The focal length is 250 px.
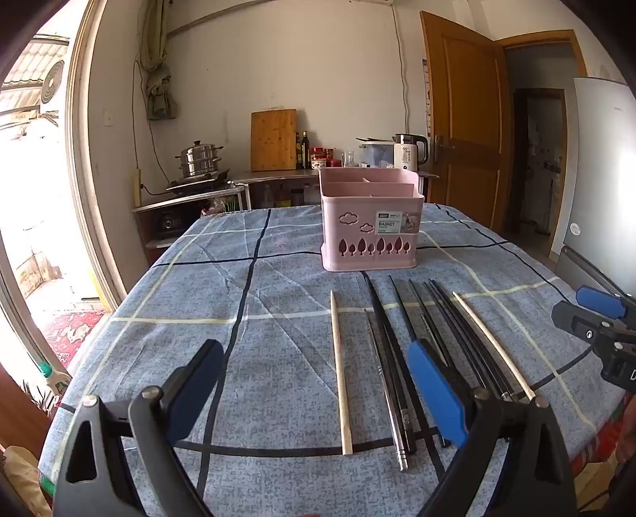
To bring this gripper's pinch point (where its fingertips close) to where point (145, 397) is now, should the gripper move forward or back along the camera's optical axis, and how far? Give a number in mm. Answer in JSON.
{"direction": "back", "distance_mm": 73}

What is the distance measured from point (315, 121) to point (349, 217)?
58.81 inches

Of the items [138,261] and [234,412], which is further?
[138,261]

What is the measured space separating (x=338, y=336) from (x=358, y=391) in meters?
0.06

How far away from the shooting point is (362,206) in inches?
12.30

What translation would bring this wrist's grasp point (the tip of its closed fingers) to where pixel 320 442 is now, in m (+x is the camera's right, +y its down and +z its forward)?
(0.004, 0.085, 0.012)

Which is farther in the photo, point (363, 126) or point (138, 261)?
point (363, 126)

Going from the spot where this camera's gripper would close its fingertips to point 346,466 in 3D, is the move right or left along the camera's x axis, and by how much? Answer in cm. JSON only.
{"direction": "right", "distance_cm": 2.2}

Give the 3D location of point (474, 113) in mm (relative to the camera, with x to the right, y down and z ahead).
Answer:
(1087, -1083, 1127)

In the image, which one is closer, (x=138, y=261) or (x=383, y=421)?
(x=383, y=421)

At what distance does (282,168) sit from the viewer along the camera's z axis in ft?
5.00

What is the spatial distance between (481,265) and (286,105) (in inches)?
63.56

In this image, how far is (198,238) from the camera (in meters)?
0.51

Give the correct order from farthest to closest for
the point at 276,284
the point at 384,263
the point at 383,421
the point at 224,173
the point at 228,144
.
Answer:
1. the point at 228,144
2. the point at 224,173
3. the point at 384,263
4. the point at 276,284
5. the point at 383,421

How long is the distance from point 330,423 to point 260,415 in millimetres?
54

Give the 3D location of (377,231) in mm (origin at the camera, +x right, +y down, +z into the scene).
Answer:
(88, -59, 332)

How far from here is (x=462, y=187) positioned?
1.40m

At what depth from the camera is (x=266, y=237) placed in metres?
0.48

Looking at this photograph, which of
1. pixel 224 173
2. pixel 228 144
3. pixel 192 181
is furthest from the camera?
pixel 228 144

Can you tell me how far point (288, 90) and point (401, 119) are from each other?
84.6 centimetres

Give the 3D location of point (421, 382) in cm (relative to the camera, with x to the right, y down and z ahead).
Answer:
(4.5, 4.5, 8.8)

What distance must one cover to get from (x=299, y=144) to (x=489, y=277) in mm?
1527

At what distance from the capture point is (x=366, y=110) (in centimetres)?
143.1

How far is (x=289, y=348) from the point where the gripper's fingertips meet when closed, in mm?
105

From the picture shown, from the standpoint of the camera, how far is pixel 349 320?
0.848 ft

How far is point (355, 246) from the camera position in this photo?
34.4cm

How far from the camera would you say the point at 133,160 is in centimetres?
105.1
